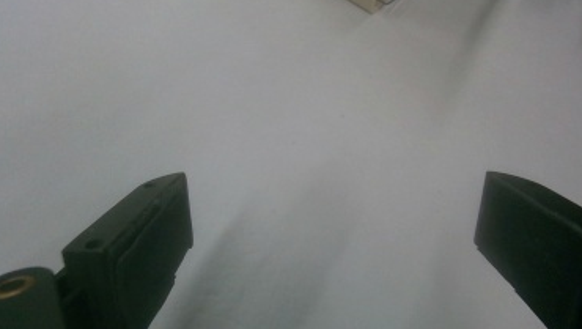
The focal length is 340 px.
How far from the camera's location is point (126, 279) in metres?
0.065

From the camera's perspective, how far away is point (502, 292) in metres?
0.144

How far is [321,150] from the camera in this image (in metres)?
0.166

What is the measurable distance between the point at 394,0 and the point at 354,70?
8.3cm

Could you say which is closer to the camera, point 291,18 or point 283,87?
point 283,87

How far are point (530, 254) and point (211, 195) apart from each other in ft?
0.367

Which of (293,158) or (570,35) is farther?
(570,35)

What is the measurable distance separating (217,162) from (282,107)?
0.149 feet

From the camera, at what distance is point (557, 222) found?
0.068 m

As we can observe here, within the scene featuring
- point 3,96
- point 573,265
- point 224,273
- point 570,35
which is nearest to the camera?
point 573,265

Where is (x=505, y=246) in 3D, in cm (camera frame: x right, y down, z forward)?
(5.3, 2.0, 8.2)

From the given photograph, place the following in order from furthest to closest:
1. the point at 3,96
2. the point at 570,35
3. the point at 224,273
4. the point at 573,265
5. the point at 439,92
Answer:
the point at 570,35 > the point at 439,92 > the point at 3,96 > the point at 224,273 > the point at 573,265

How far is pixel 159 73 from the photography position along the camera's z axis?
0.173 meters

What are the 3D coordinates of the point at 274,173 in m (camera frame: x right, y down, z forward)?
(-0.007, 0.004, 0.155)

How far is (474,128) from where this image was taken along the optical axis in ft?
0.626

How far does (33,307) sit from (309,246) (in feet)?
0.324

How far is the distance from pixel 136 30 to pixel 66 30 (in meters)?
0.033

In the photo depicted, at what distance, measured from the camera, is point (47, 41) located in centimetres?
17.1

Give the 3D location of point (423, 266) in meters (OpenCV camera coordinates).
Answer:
(0.057, 0.044, 0.144)

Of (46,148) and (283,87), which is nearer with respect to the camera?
(46,148)

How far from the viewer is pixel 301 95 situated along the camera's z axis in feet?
0.595

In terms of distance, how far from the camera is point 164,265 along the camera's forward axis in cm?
8.0

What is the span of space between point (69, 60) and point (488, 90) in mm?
234
